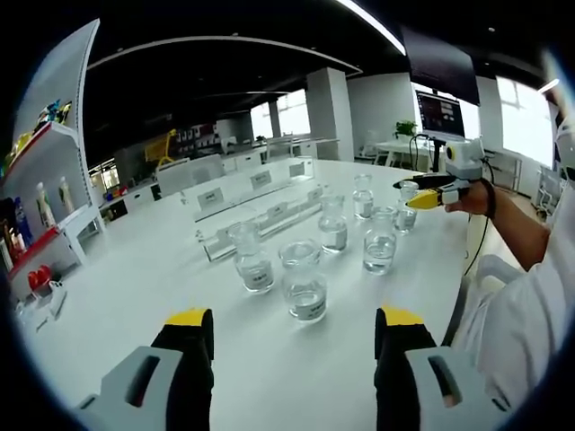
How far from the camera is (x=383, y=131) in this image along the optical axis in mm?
4065

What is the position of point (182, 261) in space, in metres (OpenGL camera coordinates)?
(-0.221, -0.085, -0.326)

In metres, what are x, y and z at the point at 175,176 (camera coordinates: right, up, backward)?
(-0.714, 0.258, -0.966)

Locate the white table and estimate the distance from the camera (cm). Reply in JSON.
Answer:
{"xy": [135, 269], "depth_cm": 30.6}

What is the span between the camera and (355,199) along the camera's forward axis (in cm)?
38.9

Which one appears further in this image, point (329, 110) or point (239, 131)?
point (239, 131)

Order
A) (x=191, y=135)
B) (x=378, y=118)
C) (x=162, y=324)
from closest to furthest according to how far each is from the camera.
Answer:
(x=162, y=324) → (x=378, y=118) → (x=191, y=135)

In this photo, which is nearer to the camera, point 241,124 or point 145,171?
point 145,171

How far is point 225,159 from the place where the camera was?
2370 millimetres

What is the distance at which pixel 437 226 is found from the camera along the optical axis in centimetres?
31.9

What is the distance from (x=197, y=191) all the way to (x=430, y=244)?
44.9cm

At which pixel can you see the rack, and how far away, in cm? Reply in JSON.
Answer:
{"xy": [260, 211], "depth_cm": 38.4}

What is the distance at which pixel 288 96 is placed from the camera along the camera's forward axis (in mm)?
4861

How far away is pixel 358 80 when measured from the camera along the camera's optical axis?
3932 mm

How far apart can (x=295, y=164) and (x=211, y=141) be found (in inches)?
219.35

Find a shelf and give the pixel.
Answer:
(54, 180)

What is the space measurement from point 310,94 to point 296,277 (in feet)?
15.844

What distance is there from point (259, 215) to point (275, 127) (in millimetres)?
5836

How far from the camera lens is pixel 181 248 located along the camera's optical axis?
0.376 meters

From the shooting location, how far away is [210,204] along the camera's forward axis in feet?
1.121
